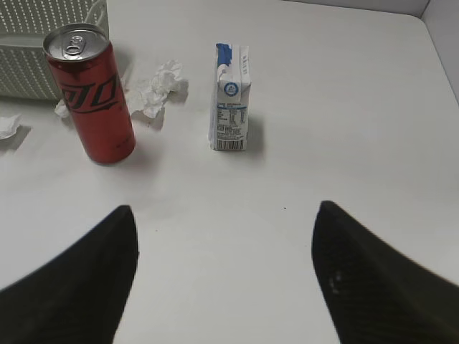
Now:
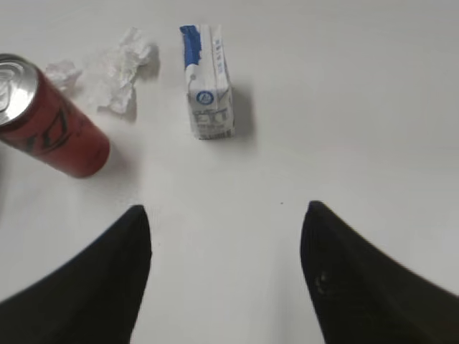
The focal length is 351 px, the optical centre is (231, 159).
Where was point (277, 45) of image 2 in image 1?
[287, 95]
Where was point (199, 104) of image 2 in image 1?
[224, 94]
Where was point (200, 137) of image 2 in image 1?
[215, 147]
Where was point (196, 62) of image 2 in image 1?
[227, 64]
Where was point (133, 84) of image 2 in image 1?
[163, 104]
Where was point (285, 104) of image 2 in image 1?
[291, 134]
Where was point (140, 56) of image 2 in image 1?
[175, 79]
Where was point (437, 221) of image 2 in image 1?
[429, 240]
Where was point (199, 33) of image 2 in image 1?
[231, 49]
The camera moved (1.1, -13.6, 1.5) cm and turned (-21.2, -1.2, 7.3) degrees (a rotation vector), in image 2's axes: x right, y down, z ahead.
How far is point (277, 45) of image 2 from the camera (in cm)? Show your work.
In image 1: (287, 95)
Lens distortion: small
Without the rotation = (287, 95) rotated by (21.2, 1.2, -7.3) degrees = (285, -65)
Shift in y = -65 - 45 = -110 px
Pixels from centre = -65 - 159 = -224 px
Depth = (focal length * move down - pixels from centre * move ahead) / shift = (351 * (-13.6) - (-224) * 1.5) / (-110) = (-4773.6 - (-336)) / (-110) = -4437.6 / (-110) = 40.3 cm
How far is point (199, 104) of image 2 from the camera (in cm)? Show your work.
In image 1: (224, 94)
Lens distortion: small
Without the rotation = (224, 94) rotated by (21.2, 1.2, -7.3) degrees = (212, -56)
Shift in y = -56 - 104 = -160 px
Pixels from centre = -56 - 159 = -215 px
Depth = (focal length * move down - pixels from centre * move ahead) / shift = (351 * (-13.6) - (-215) * 1.5) / (-160) = (-4773.6 - (-322.5)) / (-160) = -4451.1 / (-160) = 27.8 cm
